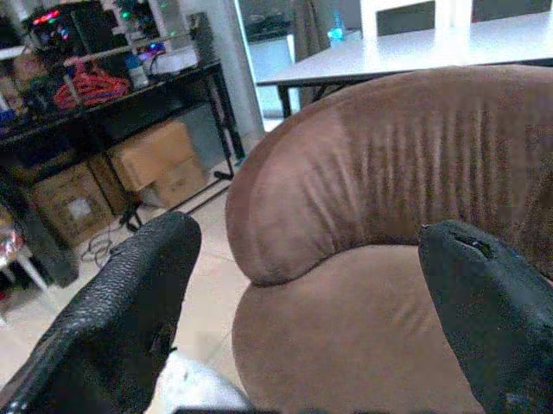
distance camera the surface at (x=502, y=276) 6.7cm
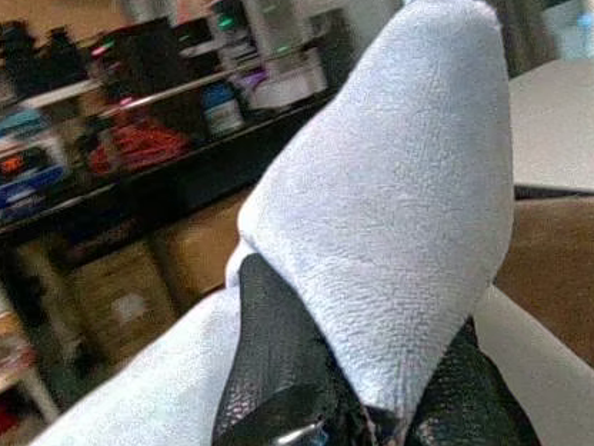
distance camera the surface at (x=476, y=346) 6.9cm
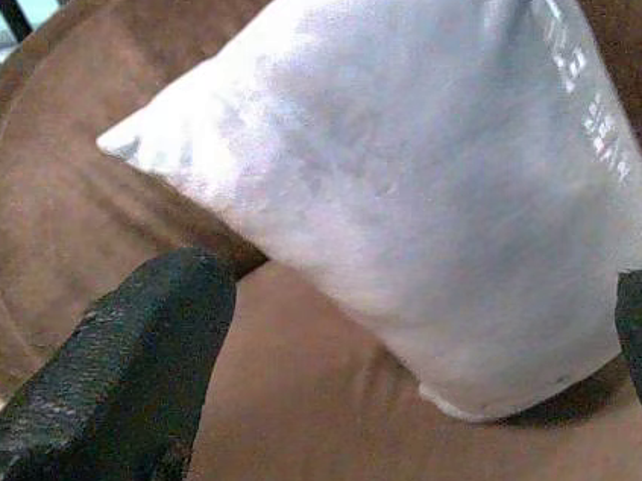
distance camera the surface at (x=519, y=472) 50.0cm
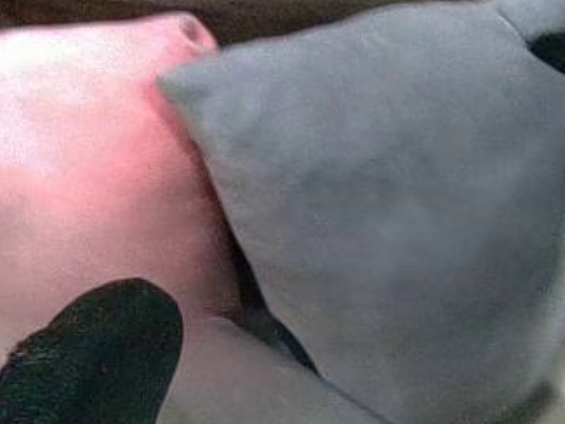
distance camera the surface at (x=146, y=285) 10.0cm
